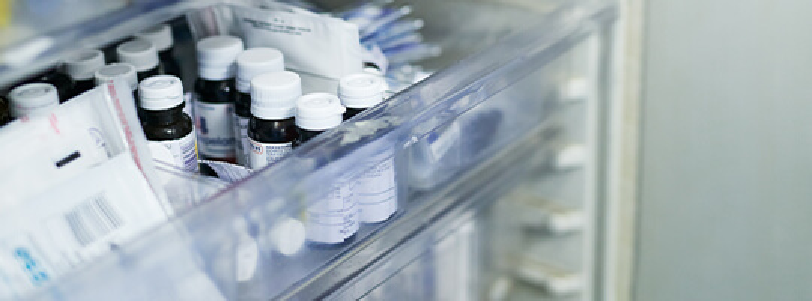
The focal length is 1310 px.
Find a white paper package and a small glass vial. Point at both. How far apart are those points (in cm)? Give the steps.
White paper package: at (304, 39), depth ≈ 93.7 cm
Small glass vial: at (382, 161), depth ≈ 85.5 cm
Difference in the image plane ≈ 10.4 cm
Depth difference = 93.7 - 85.5 = 8.2 cm
Straight-line distance = √(difference in the image plane² + depth difference²) = √(10.4² + 8.2²) = 13.2 cm
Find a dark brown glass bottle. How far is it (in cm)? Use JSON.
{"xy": [217, 97], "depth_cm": 93.5}
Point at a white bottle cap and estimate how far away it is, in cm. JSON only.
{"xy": [256, 65], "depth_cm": 89.2}
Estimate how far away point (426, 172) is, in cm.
93.4
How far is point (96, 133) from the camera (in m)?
0.811
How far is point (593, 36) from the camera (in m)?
1.037
